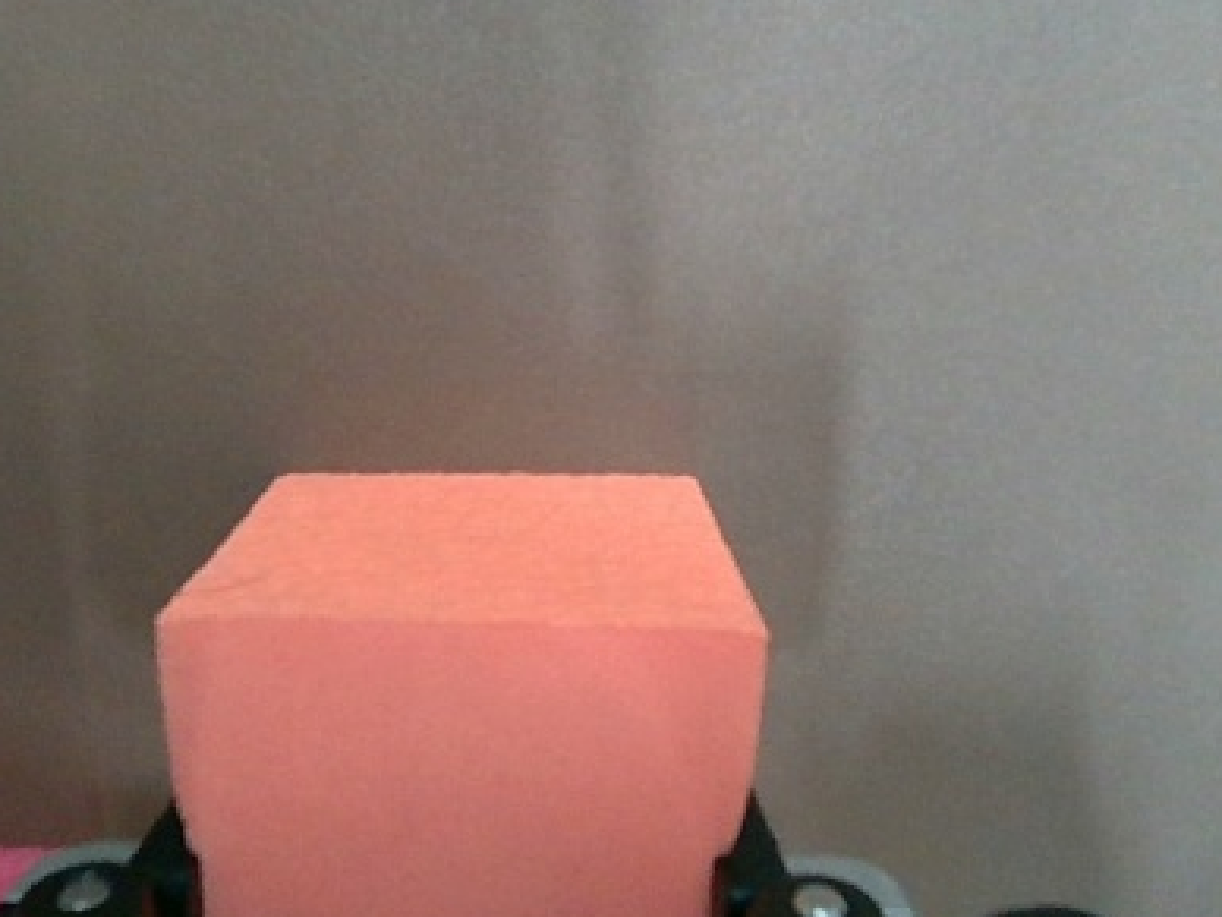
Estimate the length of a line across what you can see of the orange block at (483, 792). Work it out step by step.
Actual span ≈ 5.5 cm
Edge pixels: (177, 792), (744, 792)
Span in pixels = 744 - 177 = 567 px
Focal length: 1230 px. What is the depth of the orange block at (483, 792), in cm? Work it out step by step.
Distance = focal length × actual span / span in pixels = 1230 × 5.5 / 567 = 11.9 cm
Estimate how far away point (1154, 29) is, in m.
0.163
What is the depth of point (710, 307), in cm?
17.0
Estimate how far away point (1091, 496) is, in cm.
17.4
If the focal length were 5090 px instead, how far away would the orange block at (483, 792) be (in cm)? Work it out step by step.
Distance = focal length × actual span / span in pixels = 5090 × 5.5 / 567 = 49.4 cm
